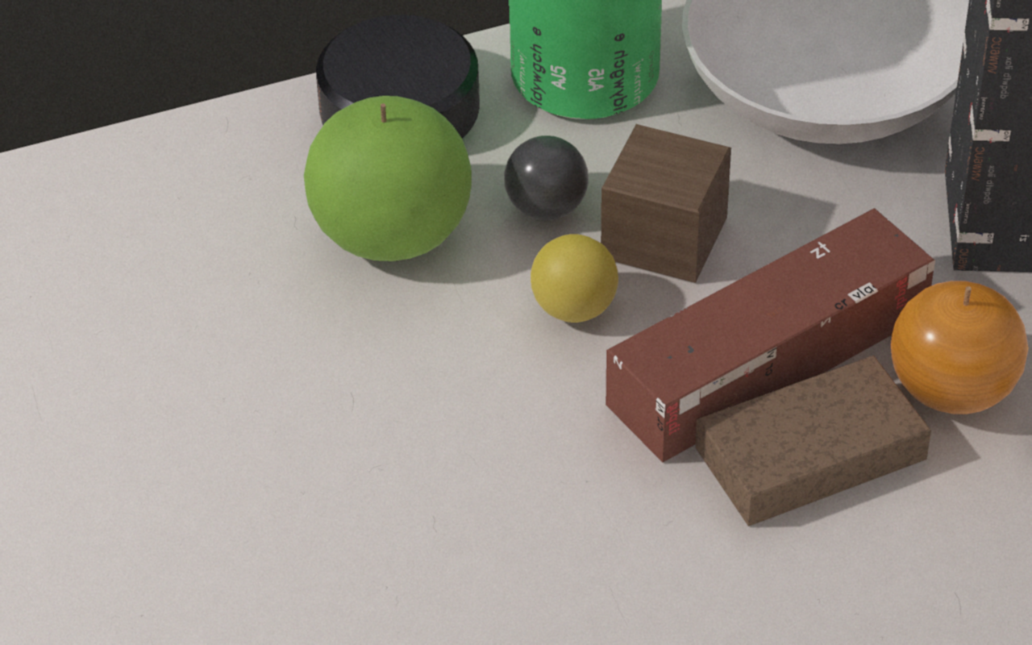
The depth at the bowl at pixel (828, 62) is 1.40m.
The distance separating the ball at pixel (574, 278) and the can at pixel (401, 68) is roughly 0.18m.
The distance from the camera to the ball at pixel (574, 278) is 1.24m.
From the lens, the can at pixel (401, 68) is about 1.35m away.
